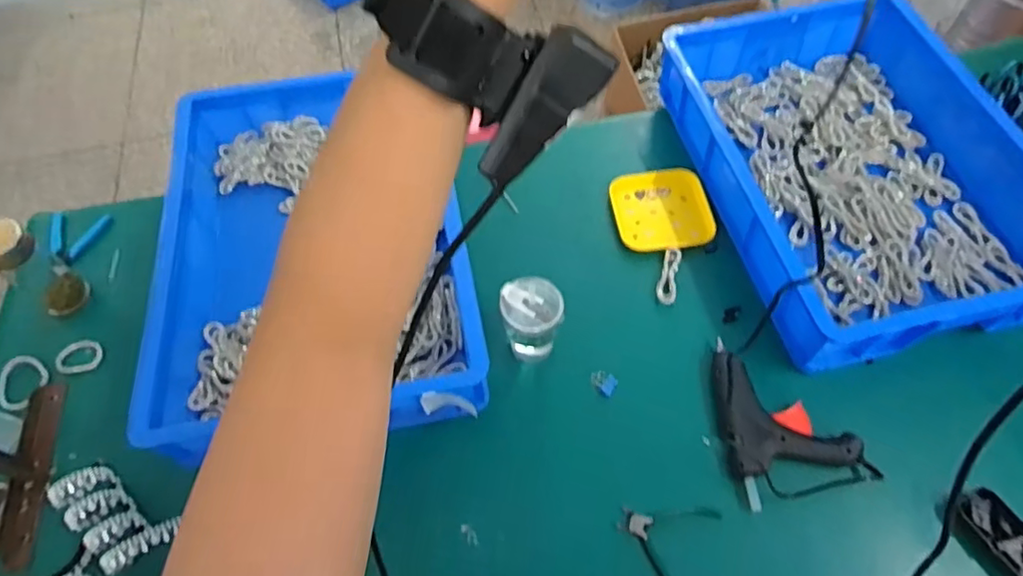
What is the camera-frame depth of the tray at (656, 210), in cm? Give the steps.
Edges: (610, 208), (711, 209)
Actual size parallel to the image plane ≈ 15.3 cm
Size in pixels = √((711 - 610)² + (209 - 208)²) = 101 px
Focal length ≈ 610 px
Distance from the camera = focal length · actual size / size in pixels = 610 · 15.3 / 101 = 92.4 cm
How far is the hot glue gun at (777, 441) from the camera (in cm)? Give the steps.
Edges: (711, 354), (883, 477)
Actual size parallel to the image plane ≈ 26.2 cm
Size in pixels = √((883 - 711)² + (477 - 354)²) = 211 px
Distance from the camera = focal length · actual size / size in pixels = 610 · 26.2 / 211 = 75.7 cm
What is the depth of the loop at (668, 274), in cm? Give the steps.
Edges: (671, 248), (664, 305)
Actual size parallel to the image plane ≈ 8.2 cm
Size in pixels = √((671 - 664)² + (305 - 248)²) = 57 px
Distance from the camera = focal length · actual size / size in pixels = 610 · 8.2 / 57 = 87.8 cm
